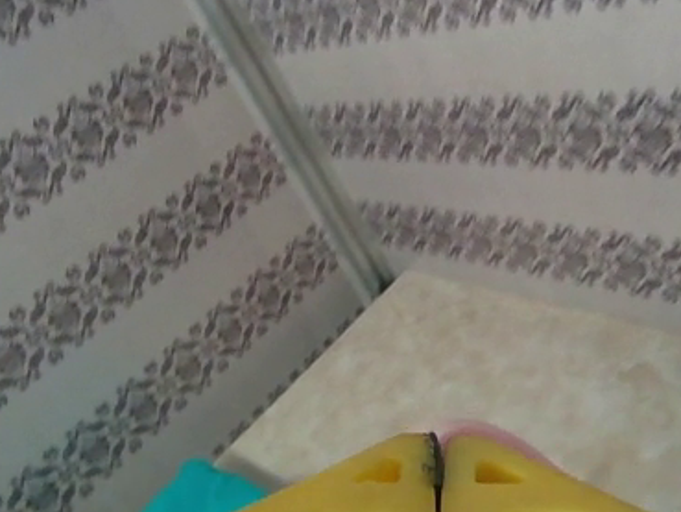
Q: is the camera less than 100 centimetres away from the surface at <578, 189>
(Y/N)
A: Y
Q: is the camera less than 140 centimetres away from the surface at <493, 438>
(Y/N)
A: Y
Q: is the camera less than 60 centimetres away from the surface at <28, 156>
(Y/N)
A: N
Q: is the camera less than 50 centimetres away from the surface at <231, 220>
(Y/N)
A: N
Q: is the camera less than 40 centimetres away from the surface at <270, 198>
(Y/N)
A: N
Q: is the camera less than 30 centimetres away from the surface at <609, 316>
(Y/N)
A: N
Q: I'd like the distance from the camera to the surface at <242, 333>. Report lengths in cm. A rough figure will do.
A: 87 centimetres
